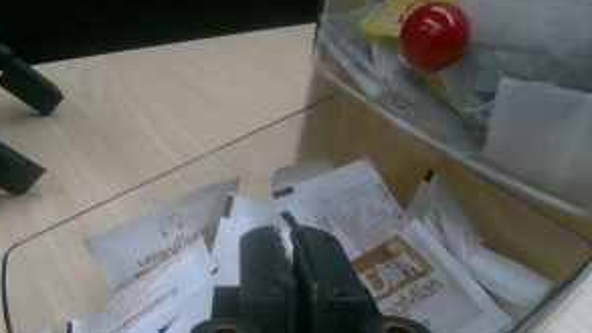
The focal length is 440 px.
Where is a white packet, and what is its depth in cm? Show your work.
Location: (130, 247)
Edges: (99, 265), (222, 205)
Span in pixels = √((222 − 99)² + (265 − 205)²) = 137 px
Physical span ≈ 5.6 cm
Depth = focal length × physical span ÷ span in pixels = 440 × 5.6 ÷ 137 = 18.0 cm
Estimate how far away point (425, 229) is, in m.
0.17
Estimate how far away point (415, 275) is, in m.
0.16
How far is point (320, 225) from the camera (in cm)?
18.0
